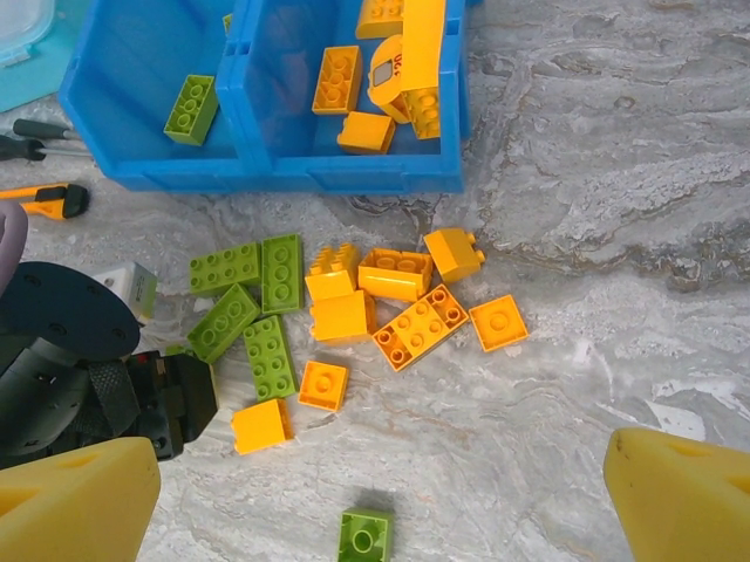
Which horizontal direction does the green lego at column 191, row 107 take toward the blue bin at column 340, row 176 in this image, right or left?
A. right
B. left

A

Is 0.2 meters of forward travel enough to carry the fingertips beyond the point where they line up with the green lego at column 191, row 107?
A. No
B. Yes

A

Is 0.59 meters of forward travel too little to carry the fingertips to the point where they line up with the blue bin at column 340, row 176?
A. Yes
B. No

B

